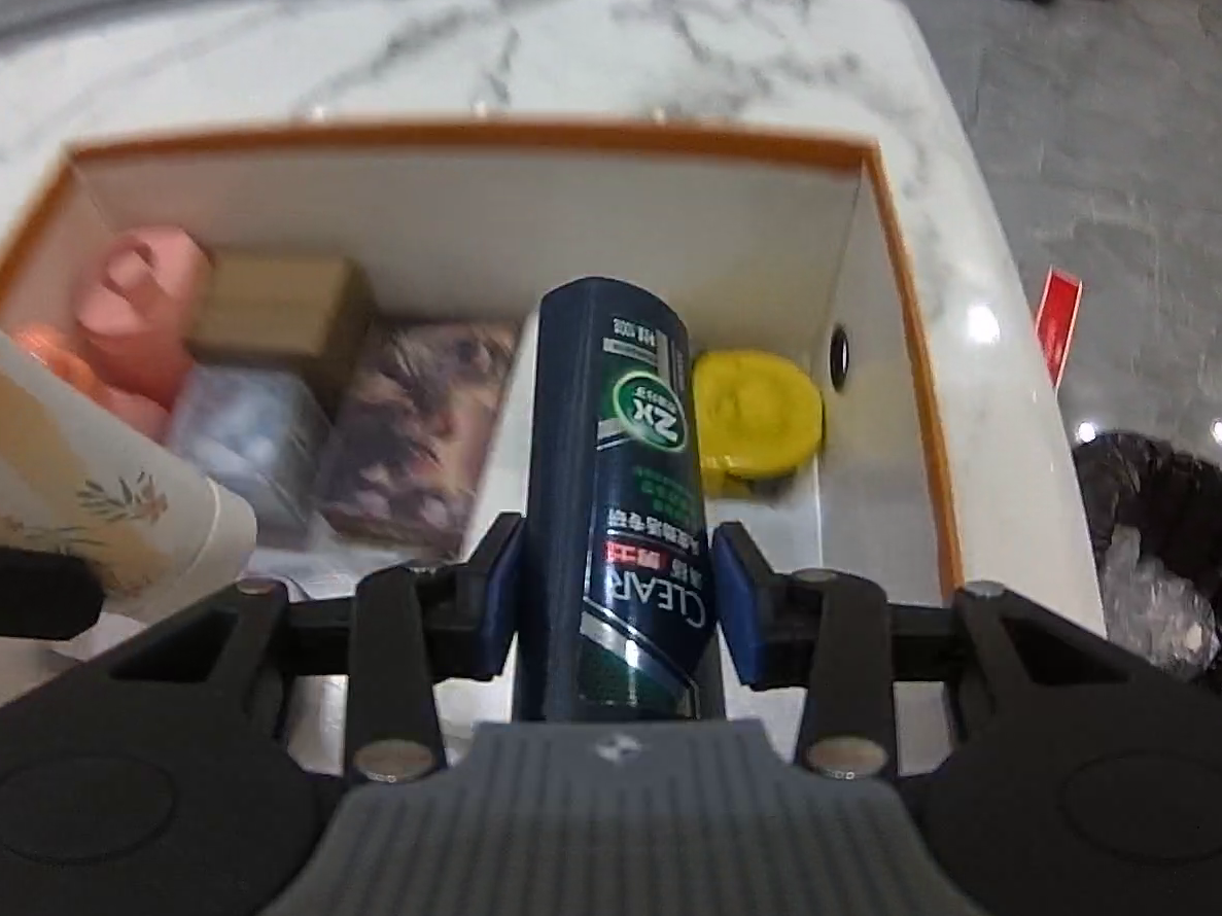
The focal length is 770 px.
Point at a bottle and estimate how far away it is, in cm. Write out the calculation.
Pixel: (615, 486)
Opposite edges: (526, 499), (703, 499)
Apparent size = 703 − 526 = 177 px
Real size ≈ 3.3 cm
Depth = focal length × real size ÷ apparent size = 770 × 3.3 ÷ 177 = 14.4 cm
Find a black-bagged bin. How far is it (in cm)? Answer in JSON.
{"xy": [1191, 568], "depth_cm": 46.8}
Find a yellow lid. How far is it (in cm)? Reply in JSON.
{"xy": [754, 419], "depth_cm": 26.8}
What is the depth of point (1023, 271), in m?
0.886
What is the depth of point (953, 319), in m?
0.322
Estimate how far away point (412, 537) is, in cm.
24.5
